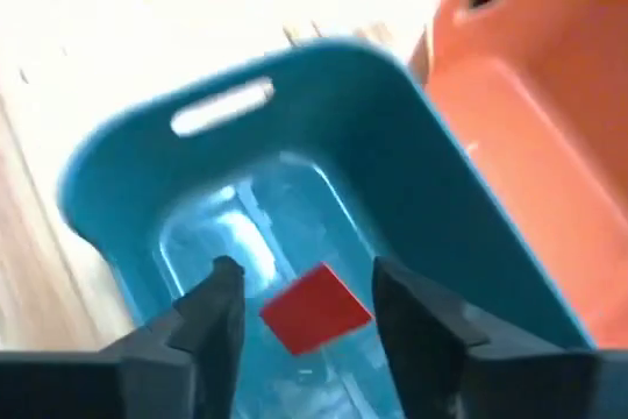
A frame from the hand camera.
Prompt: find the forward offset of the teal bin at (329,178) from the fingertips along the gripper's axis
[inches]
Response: Something like 4.7 in.

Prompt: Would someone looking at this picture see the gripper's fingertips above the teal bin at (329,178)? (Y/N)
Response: N.

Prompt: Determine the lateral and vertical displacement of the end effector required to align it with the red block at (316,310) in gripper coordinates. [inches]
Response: Shift 0.4 in right and 1.6 in down.

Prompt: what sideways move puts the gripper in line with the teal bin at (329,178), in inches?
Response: Around 0.9 in right.

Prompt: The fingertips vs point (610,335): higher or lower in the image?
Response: The fingertips are higher in the image.

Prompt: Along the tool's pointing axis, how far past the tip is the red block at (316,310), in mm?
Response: 43 mm more.

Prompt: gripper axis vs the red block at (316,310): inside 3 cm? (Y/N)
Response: N

